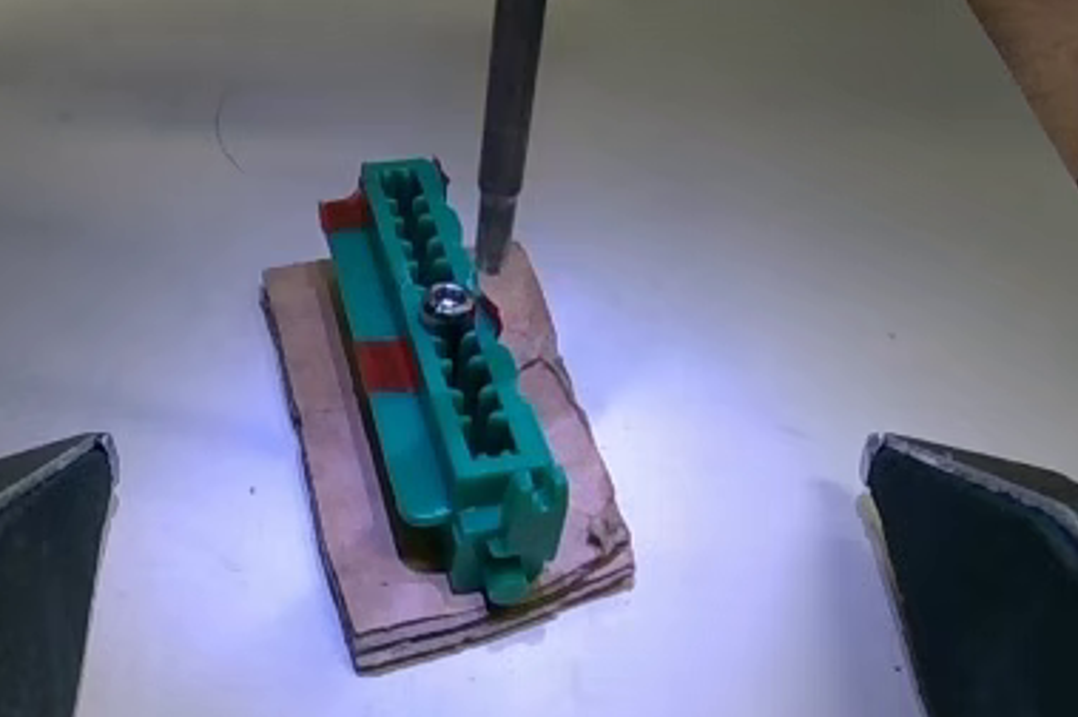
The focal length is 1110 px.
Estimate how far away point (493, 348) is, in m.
0.098
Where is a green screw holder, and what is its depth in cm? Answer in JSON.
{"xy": [473, 473], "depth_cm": 9.0}
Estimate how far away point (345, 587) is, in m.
0.099
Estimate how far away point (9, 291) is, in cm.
12.8
